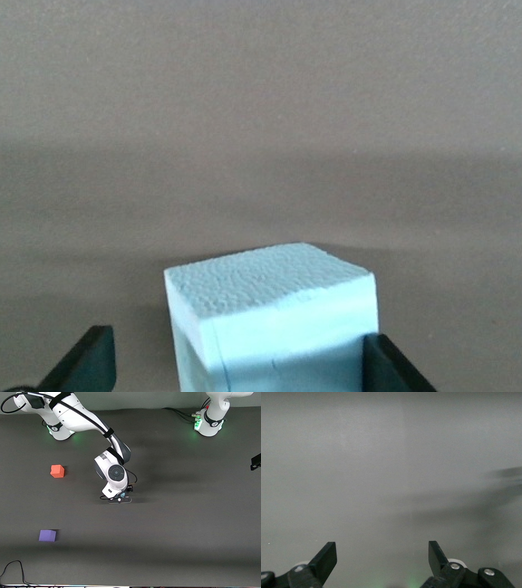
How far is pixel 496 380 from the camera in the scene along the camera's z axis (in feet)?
0.711

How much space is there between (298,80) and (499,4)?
85mm

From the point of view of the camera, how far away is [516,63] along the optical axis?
0.569 feet

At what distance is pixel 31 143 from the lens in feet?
0.557

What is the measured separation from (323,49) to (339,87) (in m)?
0.016

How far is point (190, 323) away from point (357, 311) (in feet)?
0.178

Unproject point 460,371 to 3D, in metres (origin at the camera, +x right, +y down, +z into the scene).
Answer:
(0.099, 0.087, 0.214)

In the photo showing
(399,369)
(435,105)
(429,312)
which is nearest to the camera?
(399,369)

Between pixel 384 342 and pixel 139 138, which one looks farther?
pixel 139 138

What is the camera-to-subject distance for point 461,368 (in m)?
0.213

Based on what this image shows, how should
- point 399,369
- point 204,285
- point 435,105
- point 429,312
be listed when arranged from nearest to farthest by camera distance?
point 399,369 < point 204,285 < point 435,105 < point 429,312

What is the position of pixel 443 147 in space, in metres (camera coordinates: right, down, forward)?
(0.077, -0.020, 0.181)

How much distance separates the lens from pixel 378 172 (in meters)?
0.182

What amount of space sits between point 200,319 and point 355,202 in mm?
89

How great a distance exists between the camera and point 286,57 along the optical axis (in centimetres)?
16.7

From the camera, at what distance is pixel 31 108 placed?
0.166 m

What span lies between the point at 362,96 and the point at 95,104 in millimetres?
106

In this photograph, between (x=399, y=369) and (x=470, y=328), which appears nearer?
(x=399, y=369)

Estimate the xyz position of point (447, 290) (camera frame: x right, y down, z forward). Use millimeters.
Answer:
(87, 44, 200)

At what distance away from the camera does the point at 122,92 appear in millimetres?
167

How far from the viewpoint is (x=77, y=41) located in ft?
0.526

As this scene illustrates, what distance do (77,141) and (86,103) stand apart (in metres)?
0.016

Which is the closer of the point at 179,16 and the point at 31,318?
the point at 179,16
